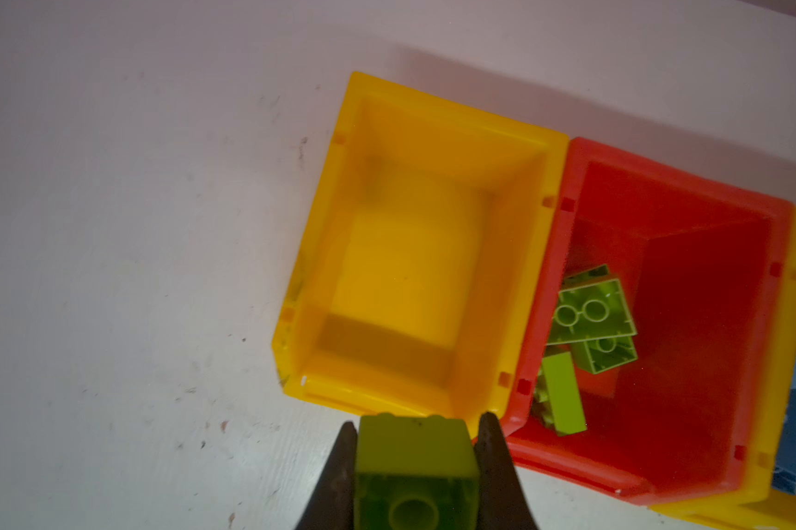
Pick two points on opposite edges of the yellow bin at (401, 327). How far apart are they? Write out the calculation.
Real size ≈ 12.0 cm
Edge pixels: (305, 229), (533, 295)
Size in the image = √((533 − 305)² + (295 − 229)²) = 237 px
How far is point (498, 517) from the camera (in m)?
0.063
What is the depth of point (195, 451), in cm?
23.0
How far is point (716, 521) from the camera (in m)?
0.196
